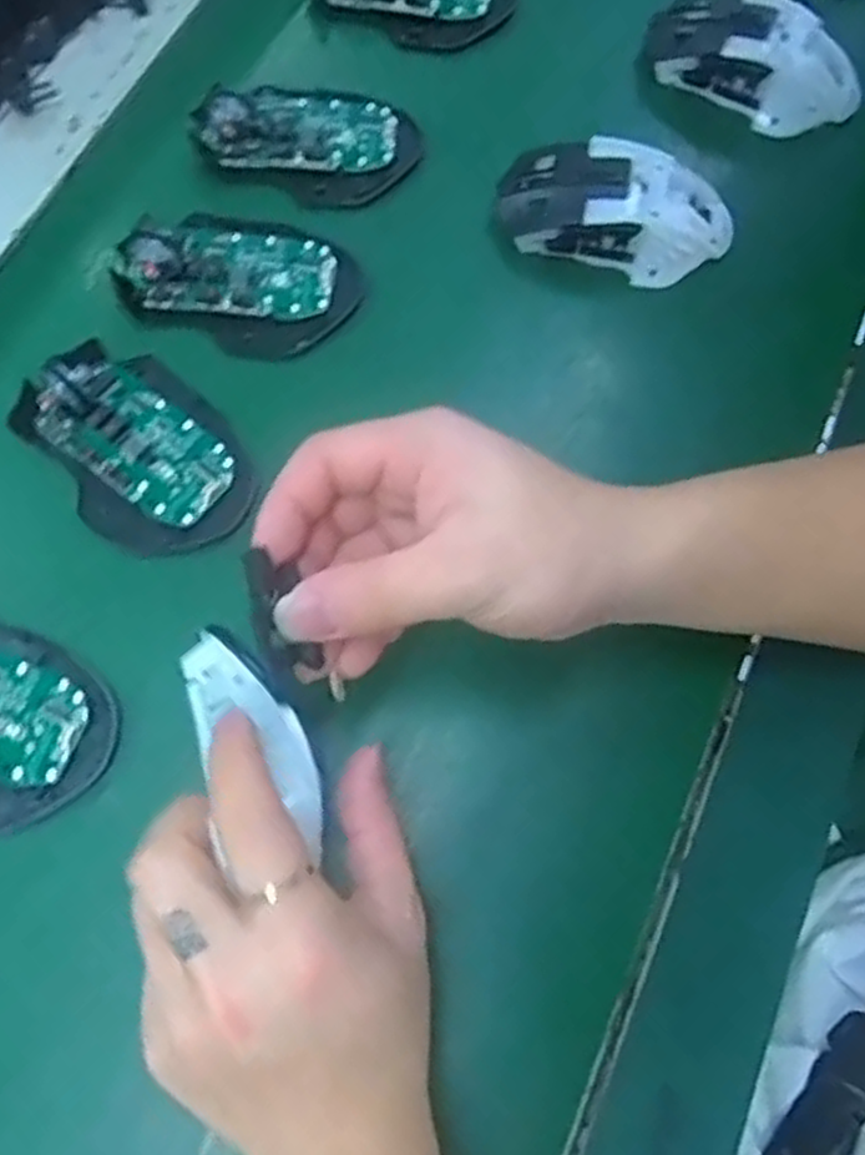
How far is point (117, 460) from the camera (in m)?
0.395
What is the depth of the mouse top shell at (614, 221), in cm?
45.2
